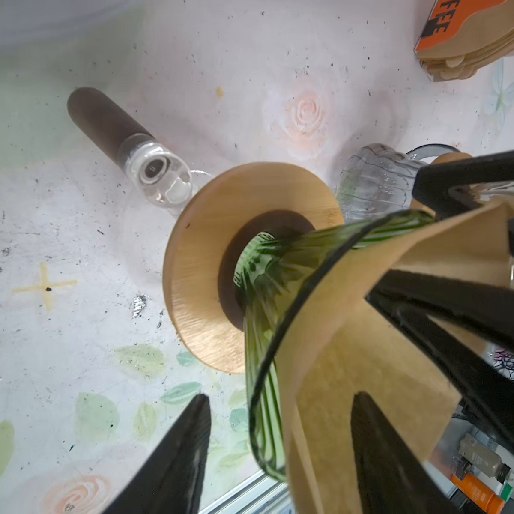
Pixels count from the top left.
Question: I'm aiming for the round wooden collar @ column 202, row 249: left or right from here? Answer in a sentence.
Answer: With respect to the fingers, the round wooden collar @ column 202, row 249 is located on the left.

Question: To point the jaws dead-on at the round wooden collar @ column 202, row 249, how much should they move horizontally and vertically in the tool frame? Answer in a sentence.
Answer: The sideways and vertical offset from the gripper's axis to the round wooden collar @ column 202, row 249 is 3.2 cm to the left and 3.4 cm up.

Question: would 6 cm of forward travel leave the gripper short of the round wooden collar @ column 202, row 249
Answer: no

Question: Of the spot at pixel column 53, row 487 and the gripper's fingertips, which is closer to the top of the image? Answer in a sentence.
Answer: The gripper's fingertips are nearer the top of the image than the spot at pixel column 53, row 487.

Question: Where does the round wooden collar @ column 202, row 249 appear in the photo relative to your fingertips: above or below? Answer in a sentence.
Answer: The round wooden collar @ column 202, row 249 appears above the fingertips in the photo.

